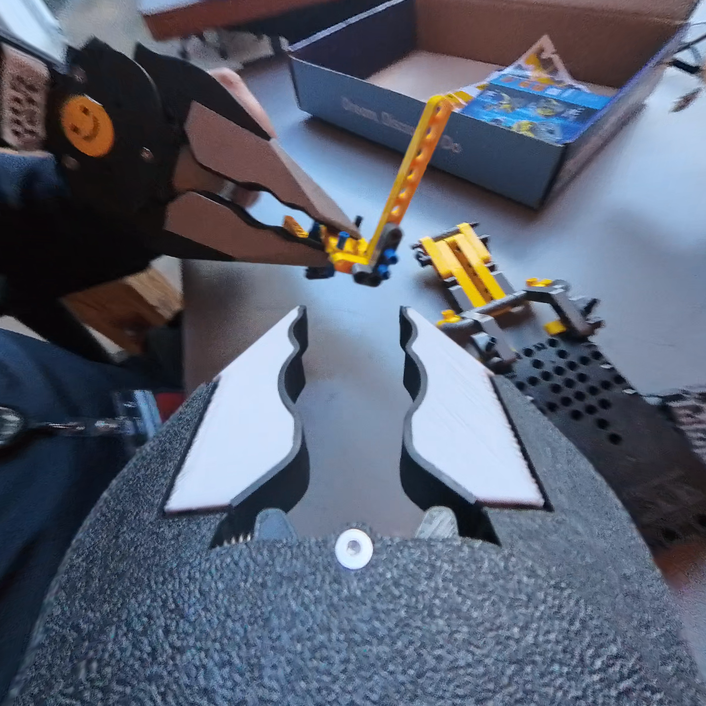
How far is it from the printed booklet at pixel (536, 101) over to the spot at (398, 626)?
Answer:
Approximately 46.1cm
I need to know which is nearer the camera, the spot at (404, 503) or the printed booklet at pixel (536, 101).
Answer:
The spot at (404, 503)
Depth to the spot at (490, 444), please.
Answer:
Approximately 7.4cm
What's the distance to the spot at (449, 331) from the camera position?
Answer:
Approximately 19.9cm
